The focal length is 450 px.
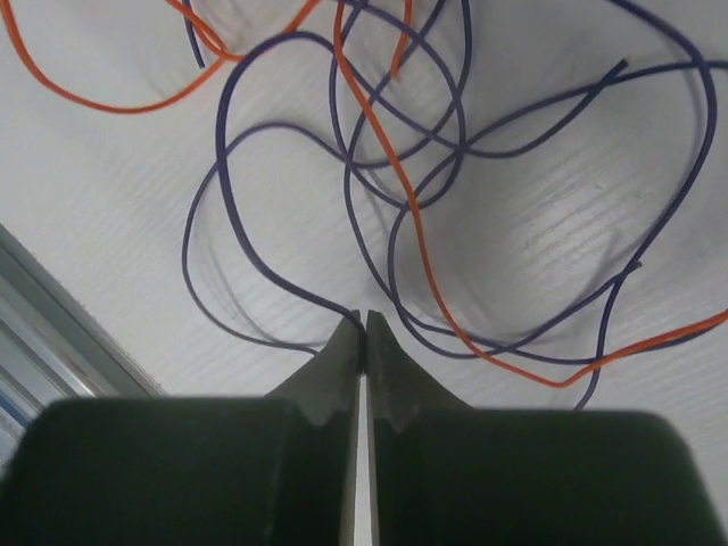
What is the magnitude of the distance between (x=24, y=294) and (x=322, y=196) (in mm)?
164

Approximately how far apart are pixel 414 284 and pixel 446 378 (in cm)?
4.0

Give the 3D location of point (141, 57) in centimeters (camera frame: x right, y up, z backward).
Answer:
(-7.6, 7.5, -14.9)

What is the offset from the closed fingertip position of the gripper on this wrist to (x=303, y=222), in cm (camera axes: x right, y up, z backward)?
(-2.1, 3.8, -0.9)

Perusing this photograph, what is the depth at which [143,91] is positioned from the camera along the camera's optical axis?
0.504 ft

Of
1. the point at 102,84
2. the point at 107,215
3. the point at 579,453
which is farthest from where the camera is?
the point at 107,215

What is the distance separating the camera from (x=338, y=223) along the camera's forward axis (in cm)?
15.5

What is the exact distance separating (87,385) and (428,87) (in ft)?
0.71

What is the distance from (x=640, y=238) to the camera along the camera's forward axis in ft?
0.43

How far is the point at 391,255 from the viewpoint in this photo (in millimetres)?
155

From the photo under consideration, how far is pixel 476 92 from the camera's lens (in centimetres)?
12.8

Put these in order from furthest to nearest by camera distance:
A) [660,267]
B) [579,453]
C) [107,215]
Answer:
[107,215] → [660,267] → [579,453]

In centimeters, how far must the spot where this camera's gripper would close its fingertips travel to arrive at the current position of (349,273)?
2.4

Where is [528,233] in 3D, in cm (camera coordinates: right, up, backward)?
(5.2, 1.4, -14.0)

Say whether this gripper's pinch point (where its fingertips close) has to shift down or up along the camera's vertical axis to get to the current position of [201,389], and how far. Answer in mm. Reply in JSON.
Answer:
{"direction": "down", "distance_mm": 34}

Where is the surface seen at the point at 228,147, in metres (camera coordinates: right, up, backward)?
(-0.048, 0.046, -0.154)

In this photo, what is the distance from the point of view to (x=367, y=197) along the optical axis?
149 millimetres

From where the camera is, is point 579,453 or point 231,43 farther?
point 231,43

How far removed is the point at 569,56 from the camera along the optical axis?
4.68 inches

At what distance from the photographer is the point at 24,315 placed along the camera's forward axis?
8.56 inches

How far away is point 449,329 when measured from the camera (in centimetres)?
16.1

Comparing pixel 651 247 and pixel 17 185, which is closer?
pixel 651 247

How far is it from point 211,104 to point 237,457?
145mm

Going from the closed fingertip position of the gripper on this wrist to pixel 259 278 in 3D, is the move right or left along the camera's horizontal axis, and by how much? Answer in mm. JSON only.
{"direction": "left", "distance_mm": 40}

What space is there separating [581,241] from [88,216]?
0.616 feet

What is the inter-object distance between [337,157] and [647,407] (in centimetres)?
13.7
